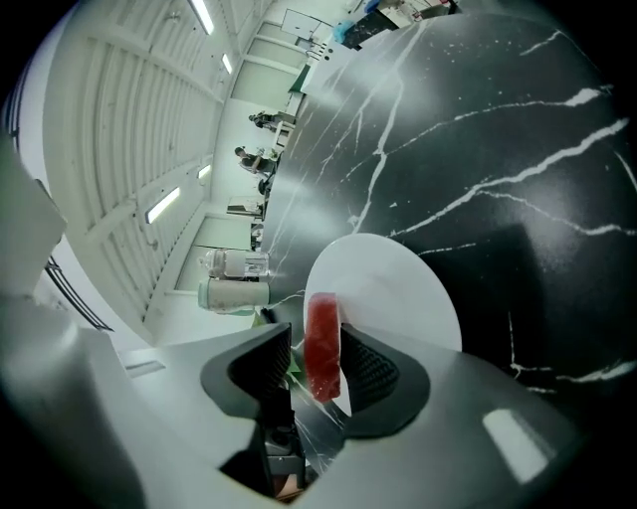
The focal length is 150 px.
The spot at pixel x=416, y=134 from the spot at pixel x=383, y=351, distance? Answer in mm. No need to be exact. Just the number.
Answer:
138
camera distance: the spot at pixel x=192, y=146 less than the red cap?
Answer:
No red cap in view.
Roughly how far is the meat seen at x=322, y=343 from the spot at pixel x=207, y=231 in the actual scene? Answer in mm. No need to be exact. Just the number.
Answer:
5877
How distant is the spot at pixel x=386, y=136 from the spot at pixel x=209, y=203? Answer in mm. No need to be exact. Just the number.
Answer:
7067
